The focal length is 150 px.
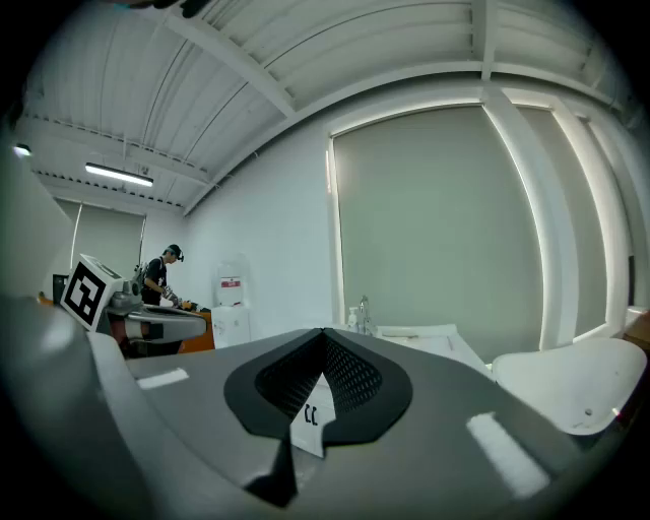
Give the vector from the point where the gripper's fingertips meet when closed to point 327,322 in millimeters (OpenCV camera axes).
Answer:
(18, 416, 912)

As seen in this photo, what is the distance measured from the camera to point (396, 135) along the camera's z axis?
3.415 feet

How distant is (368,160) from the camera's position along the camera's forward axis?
45.38 inches

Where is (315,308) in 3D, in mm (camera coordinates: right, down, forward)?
(-77, 384, 1076)

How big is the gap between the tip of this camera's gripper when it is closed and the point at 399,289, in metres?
1.011

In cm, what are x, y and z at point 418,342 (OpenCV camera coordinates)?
(49.4, 46.5, 67.7)

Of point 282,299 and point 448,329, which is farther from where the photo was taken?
point 282,299

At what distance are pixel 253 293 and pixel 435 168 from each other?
1.915 m

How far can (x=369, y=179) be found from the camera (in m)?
1.138

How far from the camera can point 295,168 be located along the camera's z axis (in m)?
1.336

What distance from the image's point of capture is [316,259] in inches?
43.79

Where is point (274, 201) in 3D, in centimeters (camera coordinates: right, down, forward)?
(-50.1, -52.6, 141.1)

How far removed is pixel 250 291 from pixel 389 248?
136.5 cm

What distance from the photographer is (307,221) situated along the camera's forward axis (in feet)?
3.905

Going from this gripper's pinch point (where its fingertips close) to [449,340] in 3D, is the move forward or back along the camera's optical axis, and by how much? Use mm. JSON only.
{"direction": "forward", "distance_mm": 503}

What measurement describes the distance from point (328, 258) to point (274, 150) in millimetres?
1467

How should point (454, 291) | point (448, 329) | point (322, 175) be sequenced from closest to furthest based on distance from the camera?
point (448, 329) → point (454, 291) → point (322, 175)

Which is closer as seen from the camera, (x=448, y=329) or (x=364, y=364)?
(x=364, y=364)

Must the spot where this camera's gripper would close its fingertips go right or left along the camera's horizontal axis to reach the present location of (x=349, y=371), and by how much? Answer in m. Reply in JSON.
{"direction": "right", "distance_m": 0.021}

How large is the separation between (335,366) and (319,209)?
3.750 feet

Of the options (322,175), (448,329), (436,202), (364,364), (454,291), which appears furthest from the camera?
(322,175)

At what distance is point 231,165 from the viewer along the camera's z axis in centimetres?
178.1

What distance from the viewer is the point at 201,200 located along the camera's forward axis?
2.664 meters

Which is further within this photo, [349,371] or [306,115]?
[306,115]

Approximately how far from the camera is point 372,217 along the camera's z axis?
3.620ft

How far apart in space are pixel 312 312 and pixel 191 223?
370.4cm

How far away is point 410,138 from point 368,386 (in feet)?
5.036
